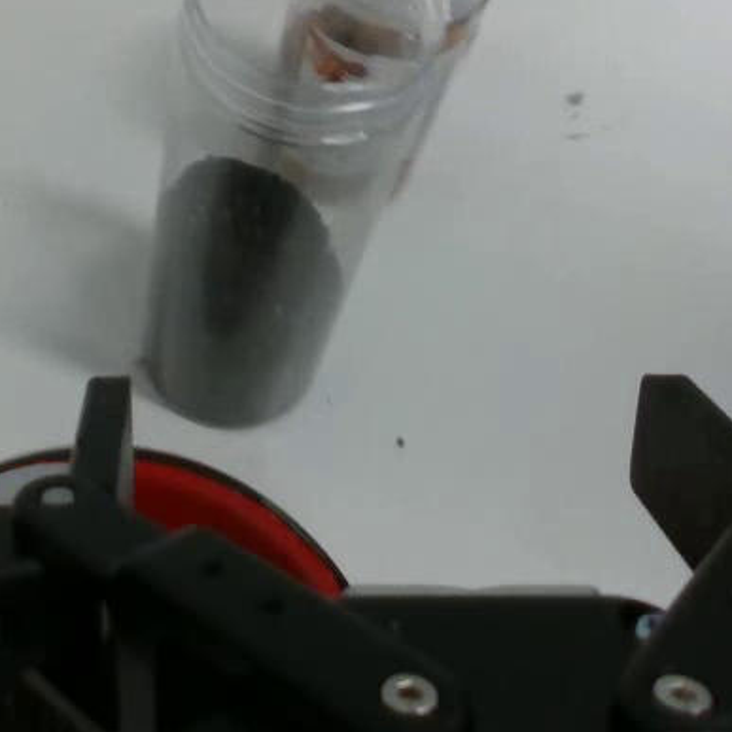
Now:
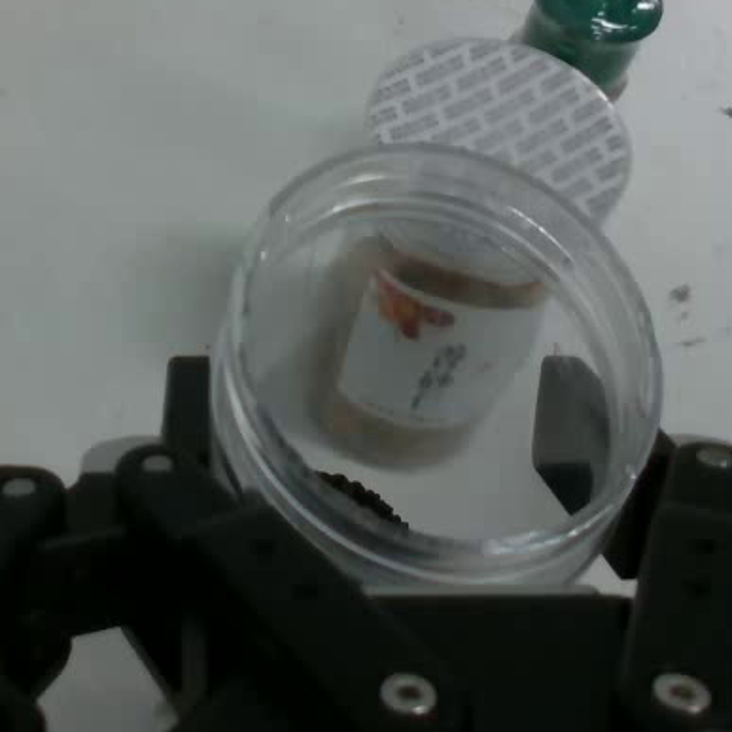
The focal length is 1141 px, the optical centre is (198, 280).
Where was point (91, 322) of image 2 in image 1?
[98, 92]
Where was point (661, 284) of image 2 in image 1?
[559, 88]
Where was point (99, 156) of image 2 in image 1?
out of view
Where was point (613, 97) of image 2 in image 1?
out of view
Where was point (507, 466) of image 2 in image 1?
[416, 215]
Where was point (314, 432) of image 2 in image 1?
hidden
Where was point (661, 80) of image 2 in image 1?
out of view
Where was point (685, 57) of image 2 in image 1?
out of view
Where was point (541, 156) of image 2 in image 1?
out of view
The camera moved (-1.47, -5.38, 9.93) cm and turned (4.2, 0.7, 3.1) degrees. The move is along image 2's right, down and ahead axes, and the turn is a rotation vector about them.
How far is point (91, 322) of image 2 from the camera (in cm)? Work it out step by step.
In image 1: (98, 92)
Lens distortion: small
Without the rotation = (98, 92) rotated by (-4.2, -0.7, -3.1) degrees = (77, 183)
Parallax in y = 183 − 322 = -139 px
Pixels from centre = 183 − 280 = -97 px
Depth = (focal length × move down − pixels from centre × move ahead) ÷ parallax = (1141 × (-5.38) − (-97) × 9.93) ÷ (-139) = (-6138.58 − (-963.21)) ÷ (-139) = -5175.37 ÷ (-139) = 37.2 cm
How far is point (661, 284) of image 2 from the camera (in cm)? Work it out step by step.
In image 1: (559, 88)
Lens distortion: small
Without the rotation = (559, 88) rotated by (-4.2, -0.7, -3.1) degrees = (532, 155)
Parallax in x = 532 − 661 = -129 px
Pixels from centre = 532 − 198 = 334 px
Depth = (focal length × move right − pixels from centre × move ahead) ÷ parallax = (1141 × (-1.47) − 334 × 9.93) ÷ (-129) = (-1677.27 − 3316.62) ÷ (-129) = -4993.89 ÷ (-129) = 38.7 cm
